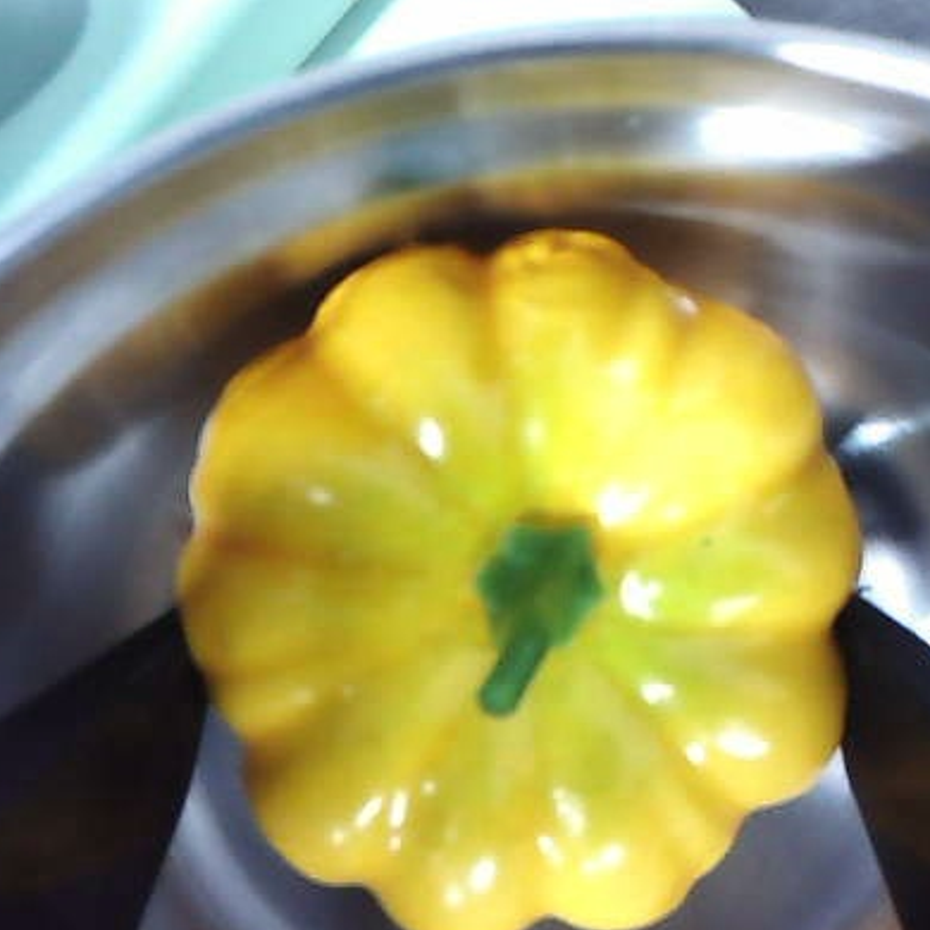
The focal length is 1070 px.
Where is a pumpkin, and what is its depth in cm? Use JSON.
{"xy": [532, 580], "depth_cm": 9.6}
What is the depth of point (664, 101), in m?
0.100
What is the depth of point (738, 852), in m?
0.172
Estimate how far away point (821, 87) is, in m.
0.095
